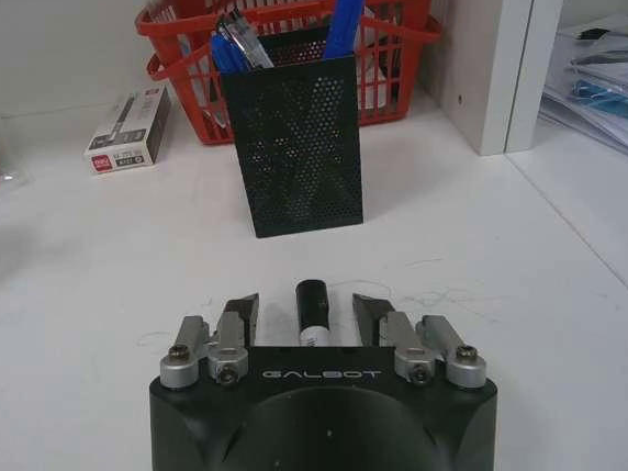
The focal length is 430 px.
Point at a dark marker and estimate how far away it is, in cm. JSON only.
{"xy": [313, 312], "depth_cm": 19.9}
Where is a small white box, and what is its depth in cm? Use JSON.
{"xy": [129, 127], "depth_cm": 38.2}
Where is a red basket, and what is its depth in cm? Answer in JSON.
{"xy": [401, 9], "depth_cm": 30.9}
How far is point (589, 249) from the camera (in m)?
0.228
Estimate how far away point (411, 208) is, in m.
0.276
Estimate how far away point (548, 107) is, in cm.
34.7
